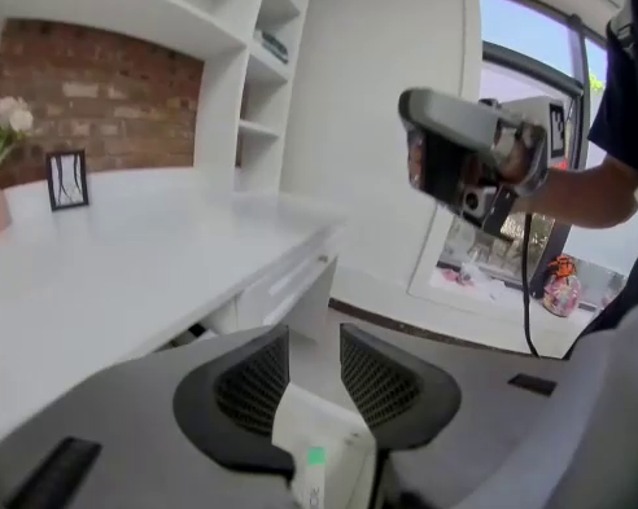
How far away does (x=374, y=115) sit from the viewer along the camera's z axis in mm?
783

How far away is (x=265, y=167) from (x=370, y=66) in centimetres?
76.2

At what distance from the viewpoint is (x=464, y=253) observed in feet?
3.43

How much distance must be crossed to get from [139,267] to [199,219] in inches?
7.26

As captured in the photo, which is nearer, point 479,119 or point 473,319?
point 479,119

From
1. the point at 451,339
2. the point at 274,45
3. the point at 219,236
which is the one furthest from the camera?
the point at 451,339

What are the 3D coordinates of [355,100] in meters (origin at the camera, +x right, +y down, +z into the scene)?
(0.191, -0.761, 0.782)

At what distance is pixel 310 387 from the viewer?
0.71 m

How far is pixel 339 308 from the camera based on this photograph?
3.475 feet

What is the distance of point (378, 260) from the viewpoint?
949 millimetres

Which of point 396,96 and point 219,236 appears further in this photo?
point 396,96

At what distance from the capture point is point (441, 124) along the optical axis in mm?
92

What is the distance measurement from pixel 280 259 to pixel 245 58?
0.68 meters

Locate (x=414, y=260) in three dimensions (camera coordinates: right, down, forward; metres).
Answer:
(0.450, 0.039, 0.883)

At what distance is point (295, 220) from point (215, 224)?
171mm

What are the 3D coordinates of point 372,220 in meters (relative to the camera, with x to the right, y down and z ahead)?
(0.260, -0.159, 0.913)

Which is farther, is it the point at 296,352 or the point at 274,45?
the point at 296,352

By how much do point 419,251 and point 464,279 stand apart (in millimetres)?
297

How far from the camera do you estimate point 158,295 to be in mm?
161

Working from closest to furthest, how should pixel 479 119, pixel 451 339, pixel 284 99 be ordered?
pixel 479 119 < pixel 284 99 < pixel 451 339

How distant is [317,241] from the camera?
419mm

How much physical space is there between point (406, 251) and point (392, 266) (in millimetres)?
98

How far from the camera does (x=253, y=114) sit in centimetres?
78.1
